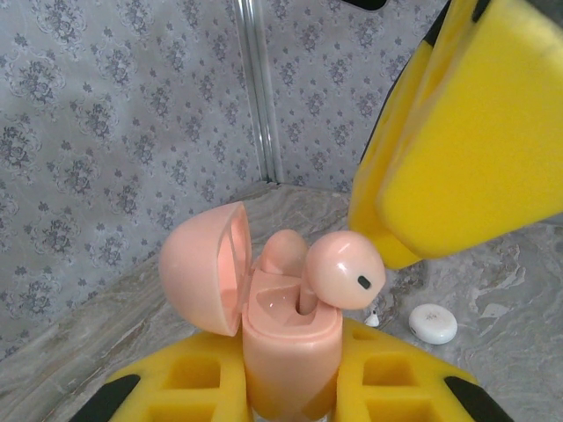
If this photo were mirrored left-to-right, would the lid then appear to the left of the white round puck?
no

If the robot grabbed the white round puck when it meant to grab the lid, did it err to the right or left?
right

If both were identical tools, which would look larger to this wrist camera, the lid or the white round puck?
the lid

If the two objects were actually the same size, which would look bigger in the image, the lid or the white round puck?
the lid

